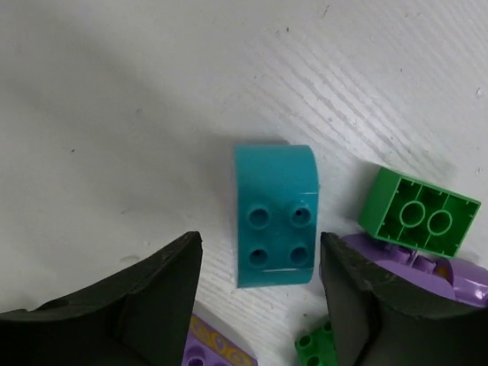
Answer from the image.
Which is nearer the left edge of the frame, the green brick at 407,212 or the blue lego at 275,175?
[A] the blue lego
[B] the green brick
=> [A] the blue lego
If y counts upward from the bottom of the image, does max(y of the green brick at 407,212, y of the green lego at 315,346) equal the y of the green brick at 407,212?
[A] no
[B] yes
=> [B] yes
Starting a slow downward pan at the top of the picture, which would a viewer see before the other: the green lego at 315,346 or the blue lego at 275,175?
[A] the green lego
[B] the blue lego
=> [B] the blue lego
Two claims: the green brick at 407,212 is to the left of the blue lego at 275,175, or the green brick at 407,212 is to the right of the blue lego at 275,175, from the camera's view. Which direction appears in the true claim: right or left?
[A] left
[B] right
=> [B] right
